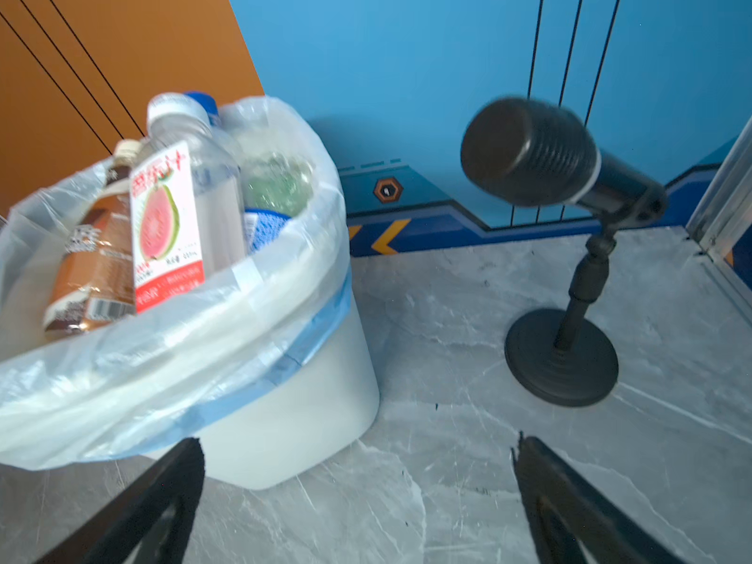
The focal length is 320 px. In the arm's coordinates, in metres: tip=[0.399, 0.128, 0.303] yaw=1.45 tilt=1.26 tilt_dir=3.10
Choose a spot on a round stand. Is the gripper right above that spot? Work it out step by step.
Round stand: pixel (572, 377)
Going straight down, the gripper lands at: (429, 557)
Offset right in the image: about 0.180 m
Offset up in the image: about 0.136 m
Image right, in the arm's axes = (cos(yaw), sin(yaw)) = (cos(1.45), sin(1.45)) = (0.121, 0.993)
Image up, in the arm's axes = (-sin(yaw), cos(yaw)) = (-0.993, 0.121)
Move = offset right * image right + offset up * image up = 0.180 * (0.121, 0.993) + 0.136 * (-0.993, 0.121) = (-0.113, 0.195) m
Target = tip + move = (0.399, 0.128) + (-0.113, 0.195) = (0.286, 0.323) m
Distance to move = sqrt((-0.113)^2 + 0.195^2) = 0.225 m
Lined up (within 0.02 m)? 0.225 >= 0.02, so no
